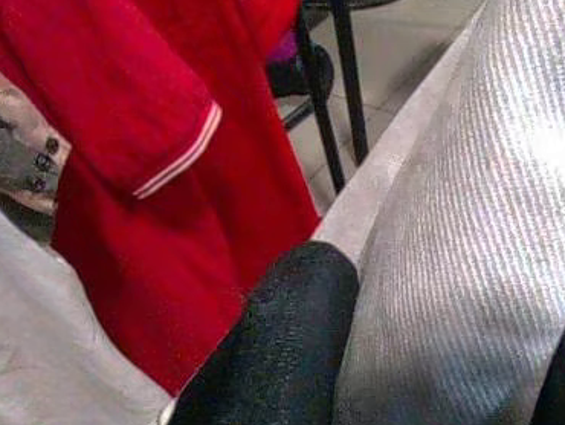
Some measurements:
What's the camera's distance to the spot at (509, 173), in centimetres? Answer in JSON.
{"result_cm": 6.2}
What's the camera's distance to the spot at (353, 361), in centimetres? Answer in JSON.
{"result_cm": 7.3}
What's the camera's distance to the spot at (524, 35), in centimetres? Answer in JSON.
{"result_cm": 6.4}
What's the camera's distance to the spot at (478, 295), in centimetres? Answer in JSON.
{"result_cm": 6.2}
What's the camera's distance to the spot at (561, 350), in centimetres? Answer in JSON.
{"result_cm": 6.2}
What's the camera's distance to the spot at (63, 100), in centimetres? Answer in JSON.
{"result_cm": 48.0}
